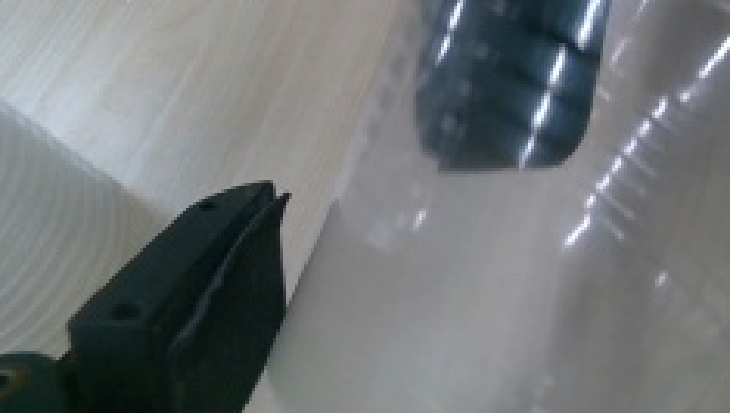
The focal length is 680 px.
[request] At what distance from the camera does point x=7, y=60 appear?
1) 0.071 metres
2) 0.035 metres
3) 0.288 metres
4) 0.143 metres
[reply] 3
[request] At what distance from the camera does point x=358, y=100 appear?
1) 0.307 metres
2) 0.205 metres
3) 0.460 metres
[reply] 2
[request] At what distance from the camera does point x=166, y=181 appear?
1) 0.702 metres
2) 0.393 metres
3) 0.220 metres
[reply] 3
